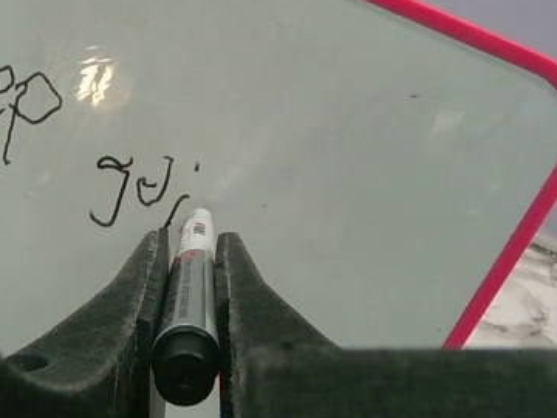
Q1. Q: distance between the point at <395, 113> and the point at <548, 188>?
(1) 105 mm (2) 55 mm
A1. (2) 55 mm

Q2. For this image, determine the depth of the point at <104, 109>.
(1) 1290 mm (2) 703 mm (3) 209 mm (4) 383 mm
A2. (3) 209 mm

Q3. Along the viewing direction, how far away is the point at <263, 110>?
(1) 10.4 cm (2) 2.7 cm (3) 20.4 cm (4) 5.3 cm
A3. (3) 20.4 cm

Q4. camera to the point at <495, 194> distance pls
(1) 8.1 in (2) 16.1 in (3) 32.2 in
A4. (1) 8.1 in

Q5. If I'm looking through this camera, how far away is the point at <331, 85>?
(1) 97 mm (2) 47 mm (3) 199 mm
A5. (3) 199 mm

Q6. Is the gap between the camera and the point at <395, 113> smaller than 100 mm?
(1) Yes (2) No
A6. (2) No

